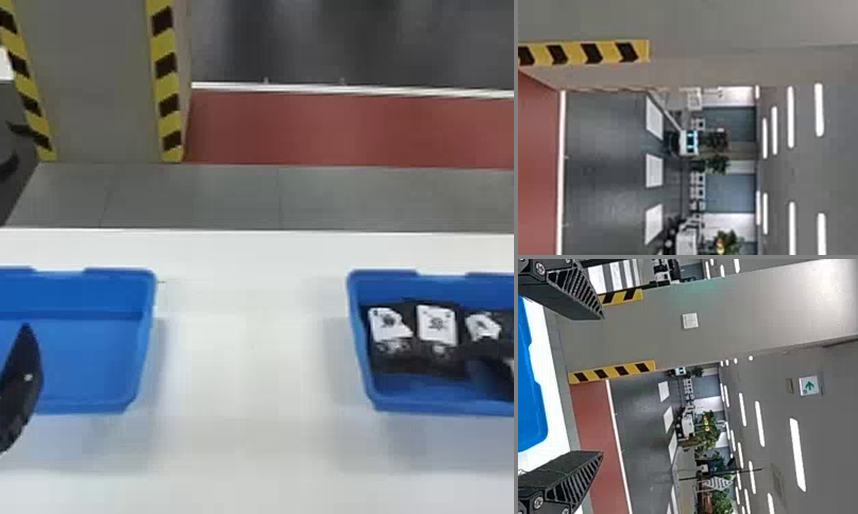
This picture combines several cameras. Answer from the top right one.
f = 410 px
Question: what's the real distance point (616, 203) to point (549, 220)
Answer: 1.65 m

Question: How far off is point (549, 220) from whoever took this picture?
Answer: 2.78 m

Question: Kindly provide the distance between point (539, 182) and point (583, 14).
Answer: 1.17 m

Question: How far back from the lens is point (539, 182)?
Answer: 2.65 m

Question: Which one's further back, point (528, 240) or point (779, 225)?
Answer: Point (779, 225)

